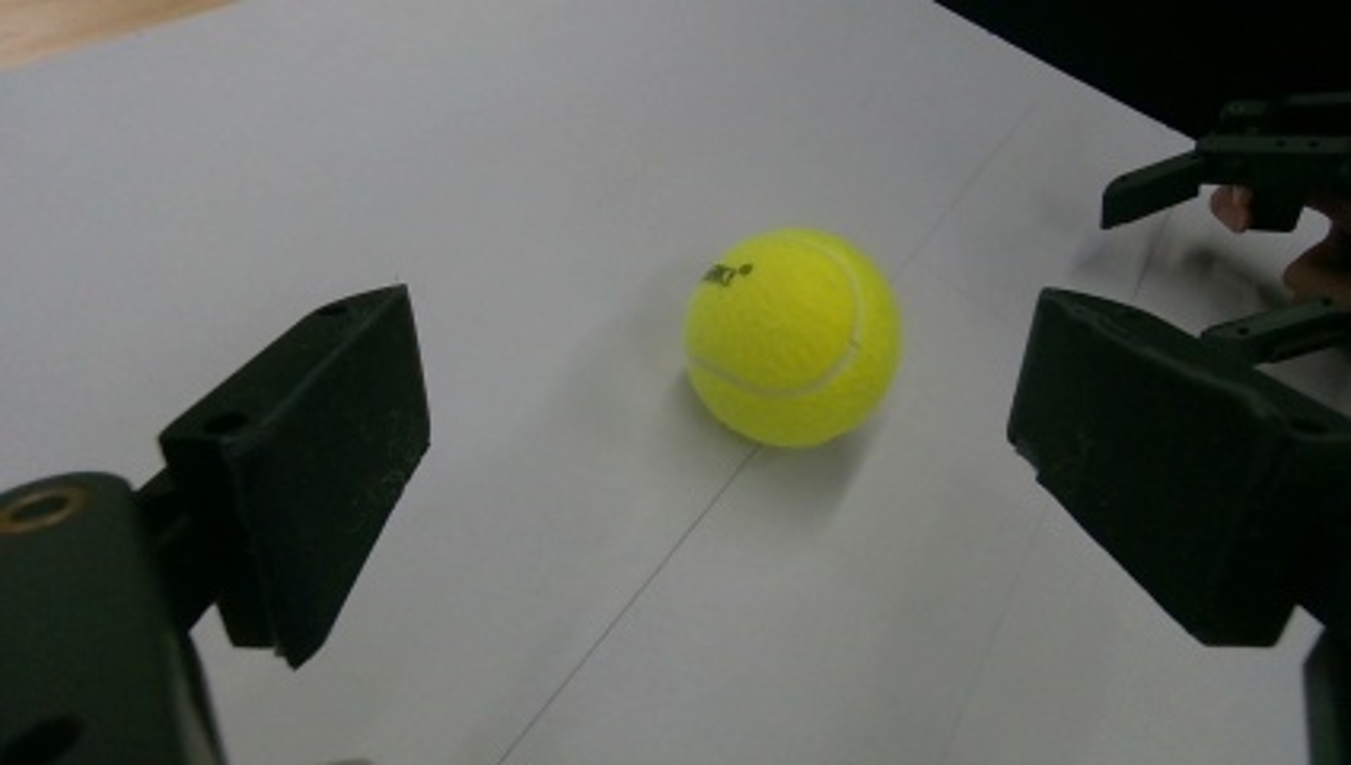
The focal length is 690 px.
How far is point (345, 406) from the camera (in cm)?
7.8
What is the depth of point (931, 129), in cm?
37.1
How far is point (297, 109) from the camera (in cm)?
27.7
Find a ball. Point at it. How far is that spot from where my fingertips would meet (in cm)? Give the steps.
Where the fingertips would meet: pixel (706, 352), depth: about 10.8 cm
Ball: pixel (794, 336), depth: about 18.6 cm
Ahead = object depth - fingertip depth = 18.6 - 10.8 = 7.8 cm
Right of the fingertips: about 2.7 cm
Down from the fingertips: about -0.8 cm
Distance = sqrt(ahead^2 + right^2 + down^2) = sqrt(7.8^2 + 2.7^2 + (-0.8)^2) = 8.3 cm
